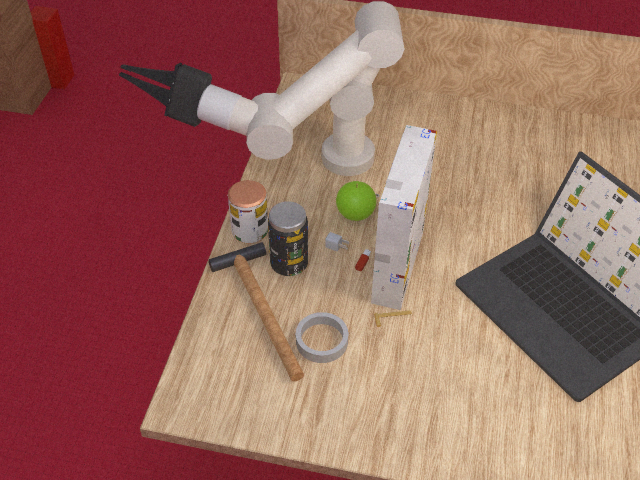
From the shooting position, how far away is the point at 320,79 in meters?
1.595

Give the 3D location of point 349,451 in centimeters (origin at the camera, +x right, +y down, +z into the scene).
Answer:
(4.8, 34.5, 138.9)

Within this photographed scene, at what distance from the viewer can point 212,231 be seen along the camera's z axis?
2.594 meters

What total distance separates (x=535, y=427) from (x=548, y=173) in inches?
24.68

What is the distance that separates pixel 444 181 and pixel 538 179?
0.201 meters

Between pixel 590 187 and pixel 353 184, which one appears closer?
pixel 590 187

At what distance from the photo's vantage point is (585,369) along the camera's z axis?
4.865 feet

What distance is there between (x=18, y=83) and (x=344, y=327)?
5.997 feet

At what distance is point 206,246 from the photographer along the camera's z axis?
2.554m

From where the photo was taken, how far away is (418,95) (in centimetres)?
200.6

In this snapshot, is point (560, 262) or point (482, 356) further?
point (560, 262)

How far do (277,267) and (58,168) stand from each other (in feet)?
4.660

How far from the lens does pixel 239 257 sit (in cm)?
163.4

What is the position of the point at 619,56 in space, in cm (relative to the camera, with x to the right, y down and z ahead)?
(64.6, -39.6, 183.8)

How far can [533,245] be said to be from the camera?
167.6 centimetres

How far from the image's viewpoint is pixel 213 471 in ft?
6.780

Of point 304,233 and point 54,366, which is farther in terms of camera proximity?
point 54,366

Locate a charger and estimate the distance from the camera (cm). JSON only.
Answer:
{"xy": [335, 242], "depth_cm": 165.9}
